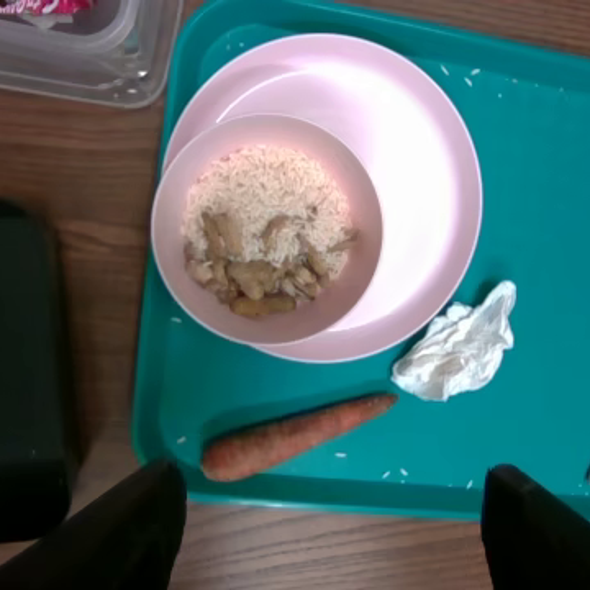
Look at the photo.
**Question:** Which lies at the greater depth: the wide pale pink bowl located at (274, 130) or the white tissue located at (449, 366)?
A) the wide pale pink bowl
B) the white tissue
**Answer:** B

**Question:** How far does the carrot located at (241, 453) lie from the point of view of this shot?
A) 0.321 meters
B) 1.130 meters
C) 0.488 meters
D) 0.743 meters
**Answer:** A

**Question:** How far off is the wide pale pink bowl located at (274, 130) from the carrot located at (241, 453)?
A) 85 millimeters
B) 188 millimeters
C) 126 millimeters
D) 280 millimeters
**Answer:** B

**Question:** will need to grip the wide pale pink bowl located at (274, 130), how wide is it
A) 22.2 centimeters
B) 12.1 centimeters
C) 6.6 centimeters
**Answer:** B

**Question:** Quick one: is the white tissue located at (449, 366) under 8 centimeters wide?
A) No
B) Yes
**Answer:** B

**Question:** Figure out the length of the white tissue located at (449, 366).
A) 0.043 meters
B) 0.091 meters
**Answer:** B

